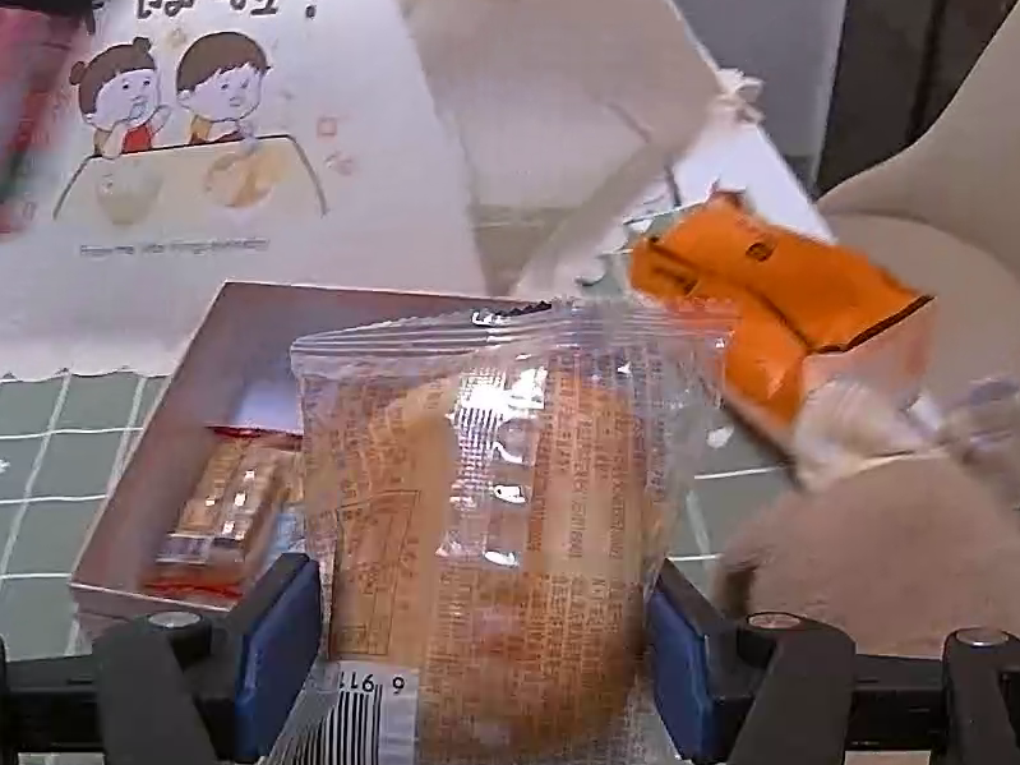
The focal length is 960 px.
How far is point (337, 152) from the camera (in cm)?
52.5
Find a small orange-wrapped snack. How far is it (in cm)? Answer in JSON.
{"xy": [817, 310], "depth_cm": 43.9}
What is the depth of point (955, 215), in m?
1.239
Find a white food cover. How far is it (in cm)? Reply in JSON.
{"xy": [370, 56], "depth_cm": 52.1}
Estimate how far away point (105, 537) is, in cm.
35.9
